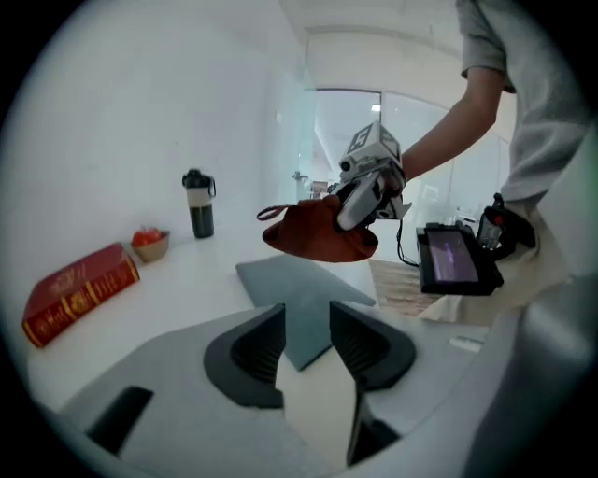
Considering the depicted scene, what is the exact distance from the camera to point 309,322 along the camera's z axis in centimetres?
17.4

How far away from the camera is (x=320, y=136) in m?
2.020

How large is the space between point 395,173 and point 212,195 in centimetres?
48.2

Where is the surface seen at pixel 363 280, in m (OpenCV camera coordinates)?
(0.132, 0.092, 0.282)

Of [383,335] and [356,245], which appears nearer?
[383,335]

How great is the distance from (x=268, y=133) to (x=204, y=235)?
84.0 cm

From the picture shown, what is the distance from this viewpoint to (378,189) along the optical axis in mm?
169

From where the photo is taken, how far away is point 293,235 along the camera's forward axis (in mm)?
160

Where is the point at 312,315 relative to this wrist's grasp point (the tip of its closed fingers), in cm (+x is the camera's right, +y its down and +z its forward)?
(0.8, 5.7, 7.7)

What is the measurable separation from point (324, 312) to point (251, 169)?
853 millimetres

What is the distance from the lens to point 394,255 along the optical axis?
200.4cm

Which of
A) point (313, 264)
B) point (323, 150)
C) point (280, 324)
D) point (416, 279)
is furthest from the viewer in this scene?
point (323, 150)

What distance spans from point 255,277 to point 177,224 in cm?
41.7

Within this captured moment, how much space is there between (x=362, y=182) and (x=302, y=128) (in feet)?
5.385

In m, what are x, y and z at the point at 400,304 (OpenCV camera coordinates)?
(1.036, 0.704, 1.220)

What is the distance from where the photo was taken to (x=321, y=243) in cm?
16.9

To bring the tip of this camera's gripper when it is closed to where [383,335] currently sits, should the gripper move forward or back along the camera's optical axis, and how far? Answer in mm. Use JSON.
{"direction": "back", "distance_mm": 51}

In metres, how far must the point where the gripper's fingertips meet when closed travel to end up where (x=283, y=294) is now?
0.124

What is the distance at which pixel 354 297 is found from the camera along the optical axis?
0.225 metres

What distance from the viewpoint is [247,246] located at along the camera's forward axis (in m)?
0.395

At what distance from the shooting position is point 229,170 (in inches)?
24.12

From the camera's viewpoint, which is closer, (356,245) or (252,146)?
(356,245)

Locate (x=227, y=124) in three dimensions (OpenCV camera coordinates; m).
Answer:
(-0.348, -0.535, 0.511)

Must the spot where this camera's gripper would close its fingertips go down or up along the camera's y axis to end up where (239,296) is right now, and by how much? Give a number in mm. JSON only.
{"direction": "down", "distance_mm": 46}

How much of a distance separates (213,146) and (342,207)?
642mm

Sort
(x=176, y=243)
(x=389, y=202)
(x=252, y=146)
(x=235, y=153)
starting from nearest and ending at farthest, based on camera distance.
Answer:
1. (x=389, y=202)
2. (x=176, y=243)
3. (x=235, y=153)
4. (x=252, y=146)
